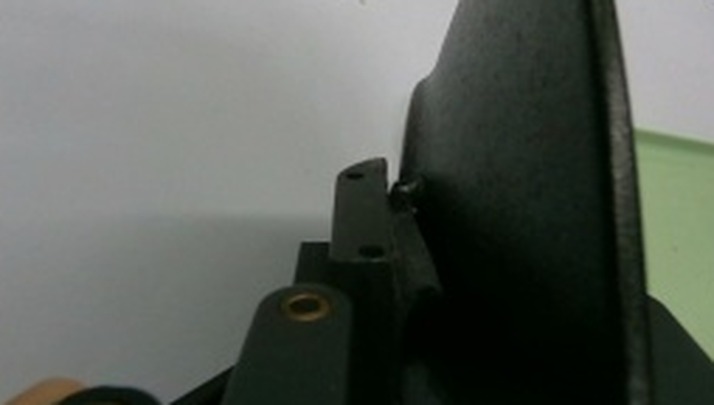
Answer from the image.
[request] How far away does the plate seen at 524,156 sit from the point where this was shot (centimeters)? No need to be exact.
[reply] Roughly 7 cm from the viewpoint.
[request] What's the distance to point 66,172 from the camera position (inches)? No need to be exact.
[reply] About 8 in from the camera.
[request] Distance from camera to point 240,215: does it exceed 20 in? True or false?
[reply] False
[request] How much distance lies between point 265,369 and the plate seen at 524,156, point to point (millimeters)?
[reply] ~39 mm
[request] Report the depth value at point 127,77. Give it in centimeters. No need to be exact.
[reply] Roughly 24 cm from the viewpoint.
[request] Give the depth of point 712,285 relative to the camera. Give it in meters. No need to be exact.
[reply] 0.42 m or so.
